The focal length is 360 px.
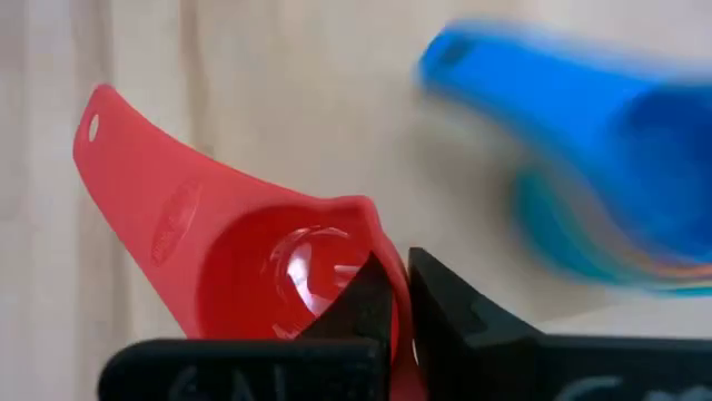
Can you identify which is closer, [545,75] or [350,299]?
[350,299]

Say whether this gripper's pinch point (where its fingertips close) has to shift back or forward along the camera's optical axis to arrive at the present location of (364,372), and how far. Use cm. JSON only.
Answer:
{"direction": "back", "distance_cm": 7.3}

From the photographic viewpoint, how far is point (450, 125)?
183 mm

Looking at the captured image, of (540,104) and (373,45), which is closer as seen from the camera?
(540,104)

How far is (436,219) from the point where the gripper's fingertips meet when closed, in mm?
72

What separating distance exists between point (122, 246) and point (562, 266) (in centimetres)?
20.9

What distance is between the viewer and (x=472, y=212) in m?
0.175

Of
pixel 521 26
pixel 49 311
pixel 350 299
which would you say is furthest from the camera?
pixel 521 26

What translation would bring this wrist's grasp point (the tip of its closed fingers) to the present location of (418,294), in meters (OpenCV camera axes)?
(0.003, 0.002, -0.029)

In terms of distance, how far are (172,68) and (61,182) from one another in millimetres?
79

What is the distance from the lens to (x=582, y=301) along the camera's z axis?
6.59 inches

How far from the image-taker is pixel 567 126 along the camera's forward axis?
0.118 metres

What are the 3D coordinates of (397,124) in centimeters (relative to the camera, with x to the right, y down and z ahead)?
(2.0, -4.0, 18.3)

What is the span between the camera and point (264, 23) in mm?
194

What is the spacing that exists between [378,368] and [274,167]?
0.152 metres

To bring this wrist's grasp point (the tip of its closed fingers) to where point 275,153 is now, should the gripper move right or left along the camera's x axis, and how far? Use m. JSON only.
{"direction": "left", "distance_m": 0.052}

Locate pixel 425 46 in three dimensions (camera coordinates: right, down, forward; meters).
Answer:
(0.036, -0.083, 0.191)

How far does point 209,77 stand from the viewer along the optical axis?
188mm

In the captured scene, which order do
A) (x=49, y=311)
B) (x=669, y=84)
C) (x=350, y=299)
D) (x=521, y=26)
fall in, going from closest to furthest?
1. (x=350, y=299)
2. (x=669, y=84)
3. (x=49, y=311)
4. (x=521, y=26)

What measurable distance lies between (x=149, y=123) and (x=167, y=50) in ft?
0.136

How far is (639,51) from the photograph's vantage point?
191 millimetres

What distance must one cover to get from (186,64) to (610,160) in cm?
19.6

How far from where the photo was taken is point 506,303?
16.8 centimetres

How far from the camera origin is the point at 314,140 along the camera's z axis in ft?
0.597

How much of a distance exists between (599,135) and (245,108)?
0.154 meters

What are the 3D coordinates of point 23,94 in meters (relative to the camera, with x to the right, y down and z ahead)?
(-0.173, -0.057, 0.187)

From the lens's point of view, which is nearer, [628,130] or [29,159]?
[628,130]
